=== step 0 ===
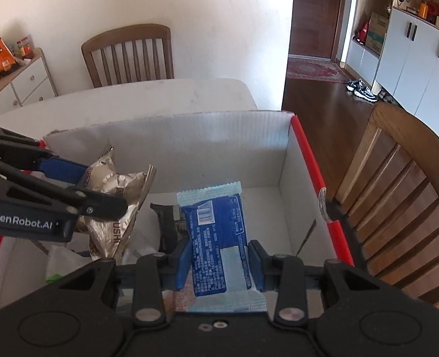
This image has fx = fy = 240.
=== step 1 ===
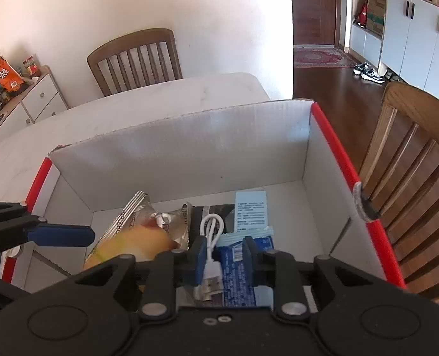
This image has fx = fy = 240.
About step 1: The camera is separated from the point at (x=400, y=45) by 1338 mm.
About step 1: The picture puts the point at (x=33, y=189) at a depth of 182 mm.
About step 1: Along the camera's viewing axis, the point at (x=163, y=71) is 1063 mm out.
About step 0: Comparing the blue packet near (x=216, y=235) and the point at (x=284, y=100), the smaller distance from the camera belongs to the blue packet near (x=216, y=235).
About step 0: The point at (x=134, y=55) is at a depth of 1037 mm.
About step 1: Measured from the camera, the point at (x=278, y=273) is 77 mm away.
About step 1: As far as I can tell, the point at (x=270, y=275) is 93 mm from the camera.
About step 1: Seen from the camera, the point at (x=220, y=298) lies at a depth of 155 mm.
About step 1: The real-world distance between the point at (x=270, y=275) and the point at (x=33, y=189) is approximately 228 mm.
